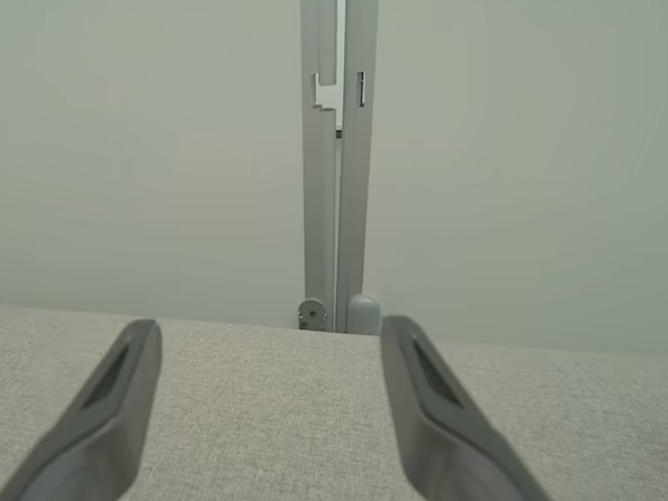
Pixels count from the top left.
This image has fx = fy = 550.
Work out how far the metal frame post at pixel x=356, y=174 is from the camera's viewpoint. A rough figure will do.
61cm.

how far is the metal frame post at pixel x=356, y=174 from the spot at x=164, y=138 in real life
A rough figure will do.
22cm.

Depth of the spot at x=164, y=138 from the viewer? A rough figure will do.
61cm.

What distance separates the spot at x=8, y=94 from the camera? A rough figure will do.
60cm.

